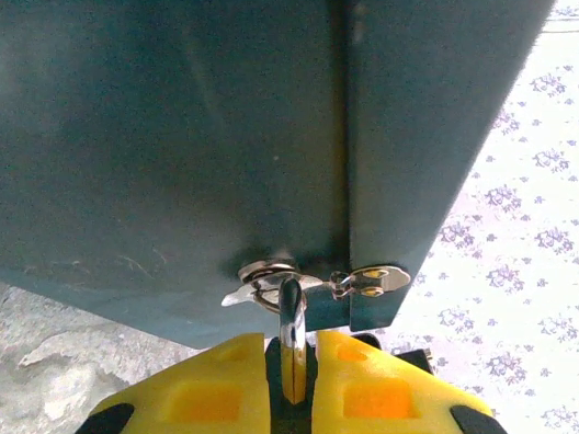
pixel (121, 395) depth from viewpoint ... 0.07 meters
pixel (265, 31) distance from lens ... 0.04 meters
camera range to pixel (398, 324) ... 0.61 meters
real distance pixel (121, 395) to pixel (512, 114) ... 0.70 meters
camera depth of pixel (512, 114) ... 0.64 meters
estimated depth of pixel (463, 8) ... 0.04 meters
camera proximity pixel (93, 326) vs pixel (388, 216) ... pixel (388, 216)
